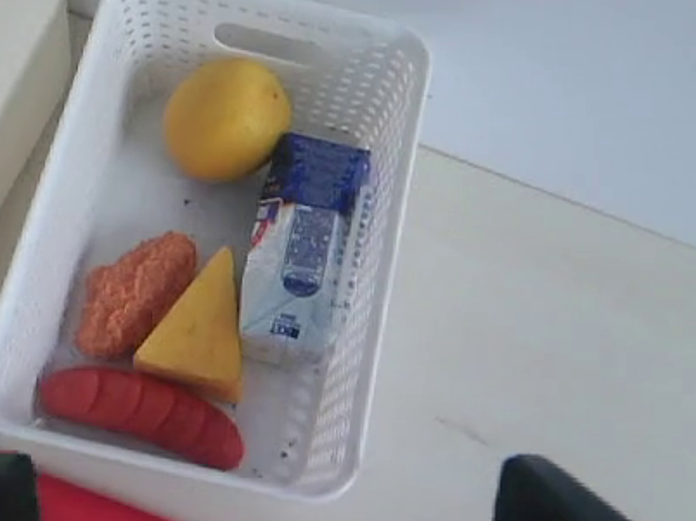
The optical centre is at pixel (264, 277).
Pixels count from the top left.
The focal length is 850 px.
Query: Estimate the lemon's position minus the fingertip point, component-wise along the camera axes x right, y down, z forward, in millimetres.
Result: (-18, -108, 274)
